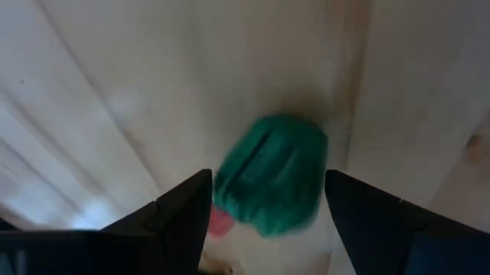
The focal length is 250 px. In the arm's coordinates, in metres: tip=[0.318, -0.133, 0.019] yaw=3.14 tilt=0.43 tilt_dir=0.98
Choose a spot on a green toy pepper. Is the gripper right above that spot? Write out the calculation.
Green toy pepper: at (269, 183)
Spot straight below the gripper: (269, 182)
Offset right in the image ≈ 0.000 m
Offset up in the image ≈ -0.001 m
Image right, in the arm's axes = (cos(yaw), sin(yaw)) = (cos(3.14), sin(3.14)) = (-1.000, 0.002)
Image up, in the arm's axes = (-sin(yaw), cos(yaw)) = (-0.002, -1.000)
Move = offset right × image right + offset up × image up = 0.000 × (-1.000, 0.002) + (-0.001) × (-0.002, -1.000) = (0.000, 0.001) m
Goal = tip + move = (0.318, -0.133) + (0.000, 0.001) = (0.318, -0.132) m
Distance to move = √(0.000² + 0.001²) = 0.001 m
Lined up (within 0.02 m)? 0.001 < 0.02, so yes
